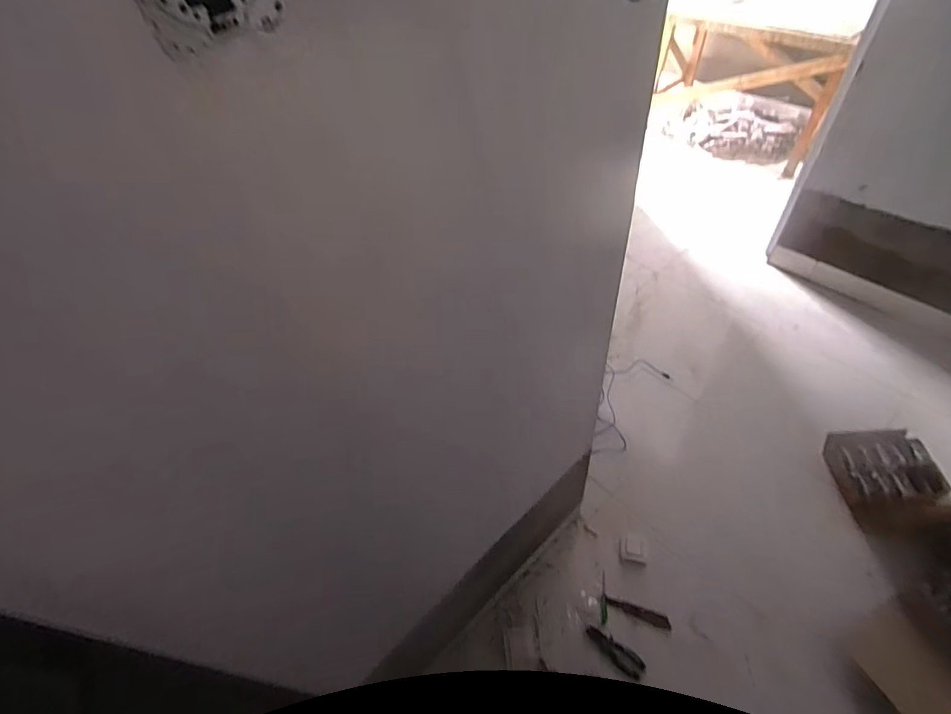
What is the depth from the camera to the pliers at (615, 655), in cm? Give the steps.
Edges: (585, 626), (643, 674)
Real size across the view ~ 20.3 cm
Size in the image = sqrt((643 - 585)**2 + (674 - 626)**2) = 75 px
Focal length ~ 480 px
Distance = focal length * real size / size in the image = 480 * 20.3 / 75 = 129.9 cm
